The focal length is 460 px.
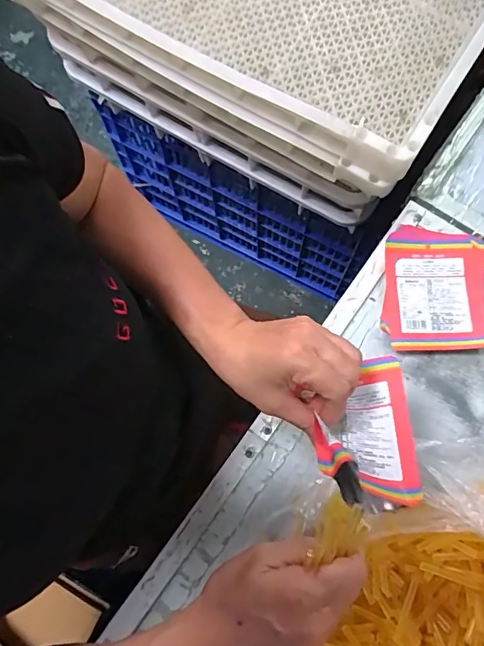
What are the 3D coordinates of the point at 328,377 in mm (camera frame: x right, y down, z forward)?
(67, 41, 339)

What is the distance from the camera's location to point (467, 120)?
607mm

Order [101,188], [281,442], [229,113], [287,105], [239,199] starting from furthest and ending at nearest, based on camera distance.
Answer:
1. [239,199]
2. [229,113]
3. [287,105]
4. [281,442]
5. [101,188]

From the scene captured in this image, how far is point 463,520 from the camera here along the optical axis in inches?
16.16

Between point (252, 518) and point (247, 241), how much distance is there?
801 mm

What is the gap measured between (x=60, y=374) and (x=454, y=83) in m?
0.589

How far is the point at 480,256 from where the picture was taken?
0.539m

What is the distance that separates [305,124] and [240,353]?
0.366 m

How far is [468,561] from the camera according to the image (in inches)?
16.35

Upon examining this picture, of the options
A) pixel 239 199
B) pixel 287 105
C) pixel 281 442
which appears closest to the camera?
pixel 281 442

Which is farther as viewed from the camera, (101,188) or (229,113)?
(229,113)

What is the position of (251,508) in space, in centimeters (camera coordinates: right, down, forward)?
(1.3, 19.9, 48.9)

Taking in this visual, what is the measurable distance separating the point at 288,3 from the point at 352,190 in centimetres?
26.3

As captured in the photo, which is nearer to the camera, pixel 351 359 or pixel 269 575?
pixel 269 575

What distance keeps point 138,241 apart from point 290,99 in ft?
0.943

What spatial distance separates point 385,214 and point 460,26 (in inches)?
12.64

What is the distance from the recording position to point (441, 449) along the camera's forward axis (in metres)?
0.464

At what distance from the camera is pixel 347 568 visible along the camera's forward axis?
307mm

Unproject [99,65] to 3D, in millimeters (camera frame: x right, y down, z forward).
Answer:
(-224, -412, 771)

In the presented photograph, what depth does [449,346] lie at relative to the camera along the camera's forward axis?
1.683ft

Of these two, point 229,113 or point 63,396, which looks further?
point 229,113

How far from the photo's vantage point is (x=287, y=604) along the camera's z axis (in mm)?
297

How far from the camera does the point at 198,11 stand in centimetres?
63.4
